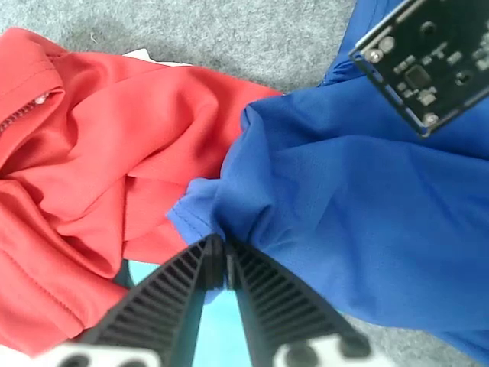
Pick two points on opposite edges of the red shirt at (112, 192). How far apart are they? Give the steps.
Physical size ≈ 14.4 cm
Edge pixels: (82, 331), (141, 60)
Apparent size = √((141 - 82)² + (331 - 60)²) = 277 px
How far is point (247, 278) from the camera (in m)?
0.105
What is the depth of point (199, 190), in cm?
14.2
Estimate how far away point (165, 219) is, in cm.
16.7
